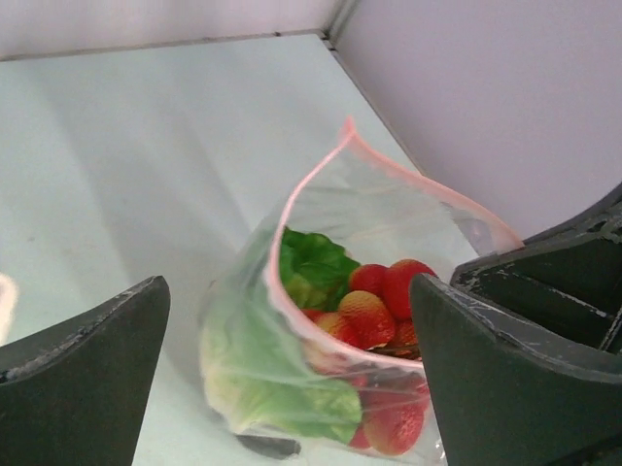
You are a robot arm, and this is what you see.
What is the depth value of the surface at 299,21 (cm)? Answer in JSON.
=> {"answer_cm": 78.0}
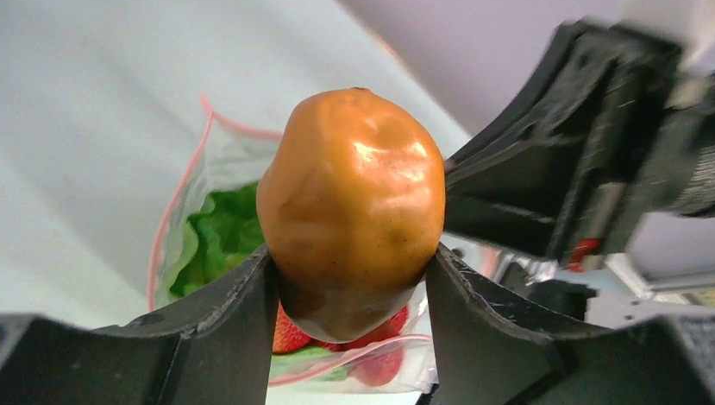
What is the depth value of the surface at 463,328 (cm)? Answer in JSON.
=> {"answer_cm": 9.0}
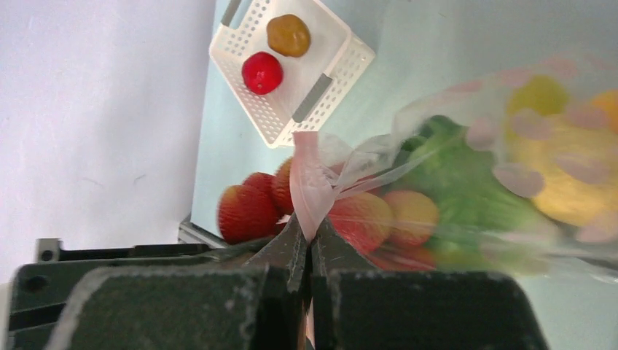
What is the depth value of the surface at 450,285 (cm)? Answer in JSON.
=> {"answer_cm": 3.4}
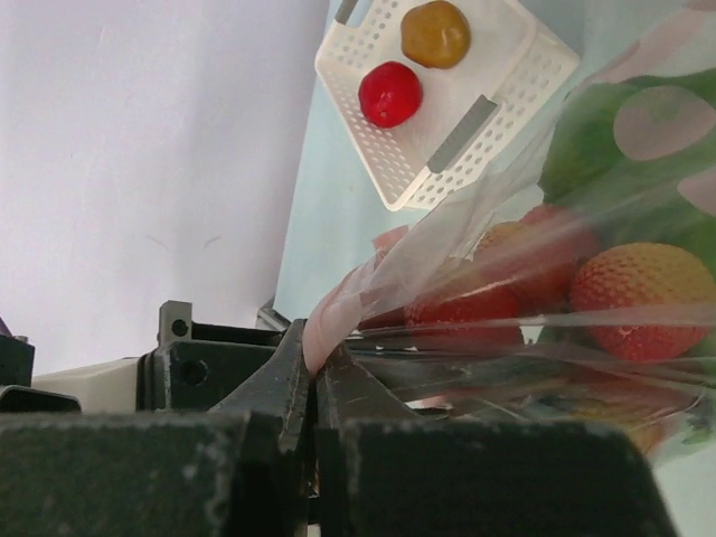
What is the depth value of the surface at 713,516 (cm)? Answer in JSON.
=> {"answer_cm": 33.8}
